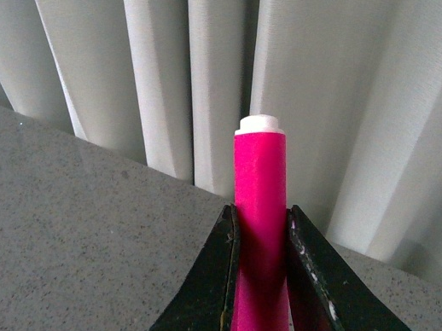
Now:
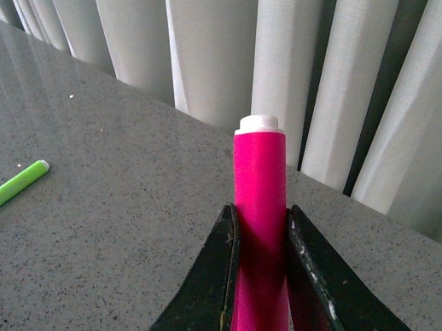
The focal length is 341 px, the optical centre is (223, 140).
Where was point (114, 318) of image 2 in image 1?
out of view
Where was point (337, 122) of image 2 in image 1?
[211, 138]
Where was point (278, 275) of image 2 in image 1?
on the gripper
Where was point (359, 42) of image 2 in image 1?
[212, 68]
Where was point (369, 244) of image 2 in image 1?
hidden
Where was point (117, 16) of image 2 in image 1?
[4, 50]
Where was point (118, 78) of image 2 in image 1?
[15, 110]
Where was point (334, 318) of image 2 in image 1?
on the gripper
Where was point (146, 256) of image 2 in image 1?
[36, 286]
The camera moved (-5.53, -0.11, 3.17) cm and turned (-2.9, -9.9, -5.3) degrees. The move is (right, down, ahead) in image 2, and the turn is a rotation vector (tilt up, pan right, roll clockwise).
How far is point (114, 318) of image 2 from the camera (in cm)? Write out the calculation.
Match in image 1: out of view, so can't triangulate
Depth by eye: about 26.0 cm
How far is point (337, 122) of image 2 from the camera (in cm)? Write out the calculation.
Match in image 1: (211, 138)
Lens distortion: small
Corrected for the turn = (211, 138) rotated by (2.9, 9.9, 5.3) degrees = (271, 122)
Shift in x = 271 - 337 = -66 px
Pixels from centre = 271 - 223 = 48 px
Depth = (focal length * move right - pixels from centre * move ahead) / shift = (341 * (-5.53) - 48 * 3.17) / (-66) = (-1885.73 - 152.16) / (-66) = -2037.89 / (-66) = 30.9 cm
